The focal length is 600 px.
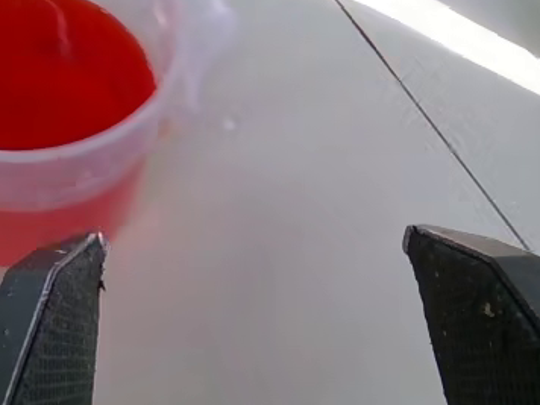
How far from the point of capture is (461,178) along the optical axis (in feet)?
1.08

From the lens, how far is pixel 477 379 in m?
0.08

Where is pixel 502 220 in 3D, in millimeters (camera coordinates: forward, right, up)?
(325, 119, -10)

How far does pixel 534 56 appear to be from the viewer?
0.39 m

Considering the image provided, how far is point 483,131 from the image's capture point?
1.150 feet

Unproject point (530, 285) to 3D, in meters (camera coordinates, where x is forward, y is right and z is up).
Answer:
(0.074, 0.030, -0.010)

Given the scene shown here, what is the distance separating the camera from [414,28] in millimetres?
370

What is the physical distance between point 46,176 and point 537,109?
0.31 m

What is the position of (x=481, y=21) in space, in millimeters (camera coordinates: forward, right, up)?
(392, 130, 111)

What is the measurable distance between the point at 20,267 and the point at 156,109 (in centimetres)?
11.9

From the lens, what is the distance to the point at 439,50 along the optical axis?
36.8cm

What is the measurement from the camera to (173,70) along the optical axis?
18.9 centimetres

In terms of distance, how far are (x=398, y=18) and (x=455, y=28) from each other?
0.04 m

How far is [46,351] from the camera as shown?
0.07m

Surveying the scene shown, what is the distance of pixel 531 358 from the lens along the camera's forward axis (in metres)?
0.07
